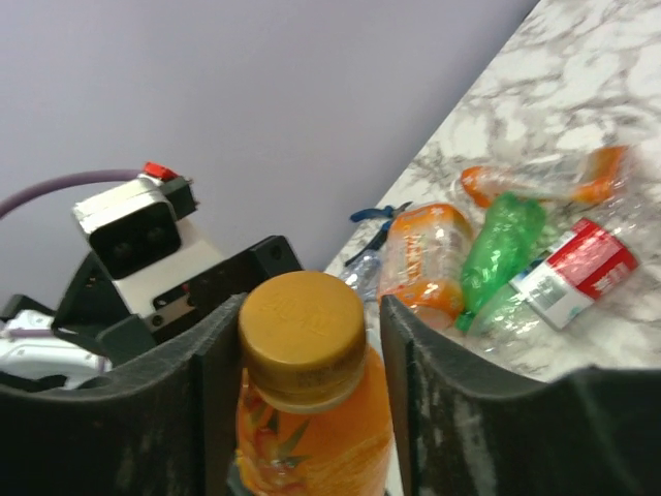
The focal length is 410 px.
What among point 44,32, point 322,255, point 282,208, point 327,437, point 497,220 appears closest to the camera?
point 327,437

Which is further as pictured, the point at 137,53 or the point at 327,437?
the point at 137,53

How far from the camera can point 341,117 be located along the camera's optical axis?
69.1 centimetres

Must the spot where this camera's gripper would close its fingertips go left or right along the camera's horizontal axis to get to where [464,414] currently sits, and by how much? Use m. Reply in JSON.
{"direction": "right", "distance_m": 0.022}

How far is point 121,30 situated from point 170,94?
0.096 meters

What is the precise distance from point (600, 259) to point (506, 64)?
0.448m

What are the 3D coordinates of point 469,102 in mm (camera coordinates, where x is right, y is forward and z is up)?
(229, 679, 250)

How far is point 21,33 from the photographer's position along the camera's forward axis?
50.1 cm

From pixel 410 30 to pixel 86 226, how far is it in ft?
2.137

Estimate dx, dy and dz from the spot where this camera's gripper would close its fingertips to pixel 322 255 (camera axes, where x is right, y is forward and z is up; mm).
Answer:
(-16, 638, 10)

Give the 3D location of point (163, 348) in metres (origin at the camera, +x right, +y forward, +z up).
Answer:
(-0.041, 0.096, -0.023)

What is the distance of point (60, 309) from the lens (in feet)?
0.831

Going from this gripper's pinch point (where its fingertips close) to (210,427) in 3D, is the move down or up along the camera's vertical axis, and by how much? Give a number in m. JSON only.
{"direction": "down", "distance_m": 0.021}

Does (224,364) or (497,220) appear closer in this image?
(224,364)

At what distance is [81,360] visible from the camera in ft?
1.193

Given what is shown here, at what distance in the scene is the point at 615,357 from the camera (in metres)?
0.347

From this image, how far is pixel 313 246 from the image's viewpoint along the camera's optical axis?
0.774m

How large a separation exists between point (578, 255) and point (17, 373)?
0.554 meters

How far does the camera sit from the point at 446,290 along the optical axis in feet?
1.464

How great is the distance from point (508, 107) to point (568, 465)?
660 millimetres

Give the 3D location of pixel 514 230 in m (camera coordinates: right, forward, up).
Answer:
(0.192, 0.427, 0.021)

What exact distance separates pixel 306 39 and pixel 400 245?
0.359m

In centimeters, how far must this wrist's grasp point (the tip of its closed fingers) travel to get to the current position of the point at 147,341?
9.4

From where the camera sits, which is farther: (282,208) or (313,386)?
(282,208)

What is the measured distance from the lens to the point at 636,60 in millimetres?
479

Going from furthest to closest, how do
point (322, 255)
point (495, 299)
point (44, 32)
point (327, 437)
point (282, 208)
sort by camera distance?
point (322, 255), point (282, 208), point (44, 32), point (495, 299), point (327, 437)

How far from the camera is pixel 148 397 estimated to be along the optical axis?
0.065 m
